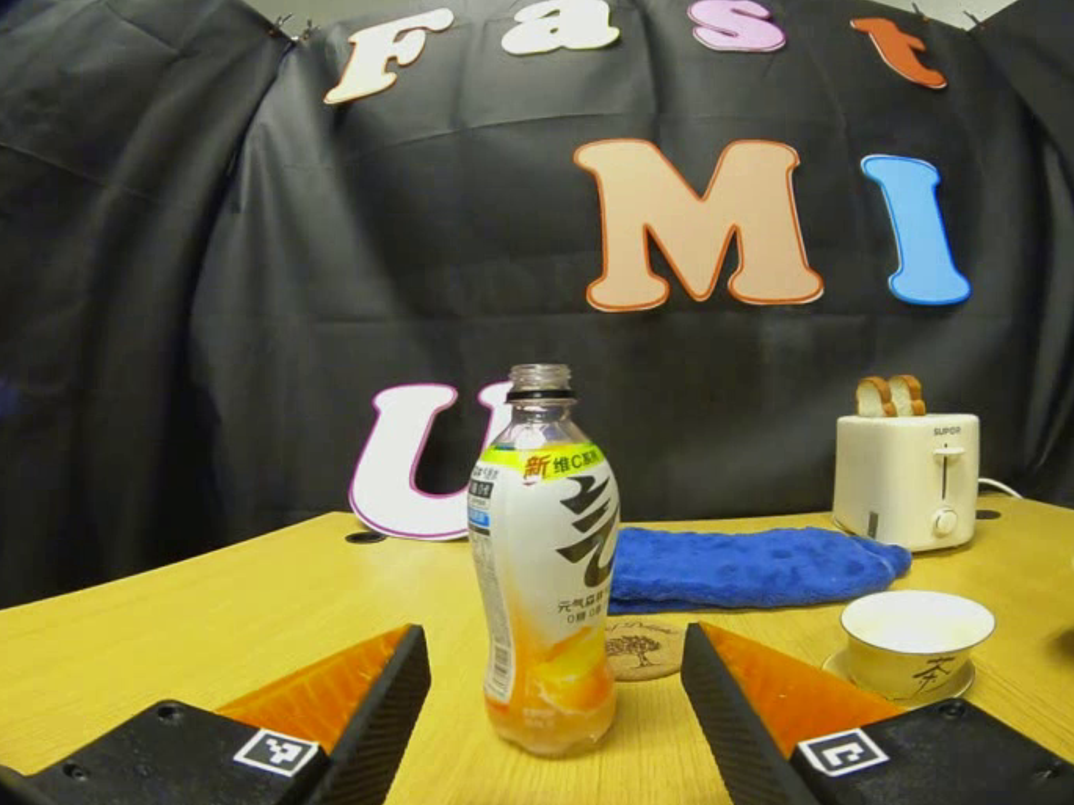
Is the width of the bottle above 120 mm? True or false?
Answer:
false
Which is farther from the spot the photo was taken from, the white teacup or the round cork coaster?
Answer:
The round cork coaster, I'd say.
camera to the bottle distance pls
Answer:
Roughly 162 mm.
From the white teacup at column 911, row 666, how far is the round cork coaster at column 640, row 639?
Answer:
My estimate is 178 mm.
